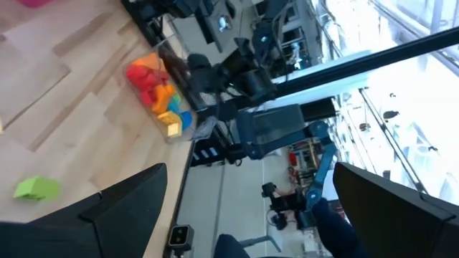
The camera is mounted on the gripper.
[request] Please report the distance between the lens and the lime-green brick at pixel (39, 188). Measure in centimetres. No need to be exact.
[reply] 29
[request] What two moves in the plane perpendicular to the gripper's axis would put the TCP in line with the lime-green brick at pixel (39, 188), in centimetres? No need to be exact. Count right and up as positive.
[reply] -25, -11
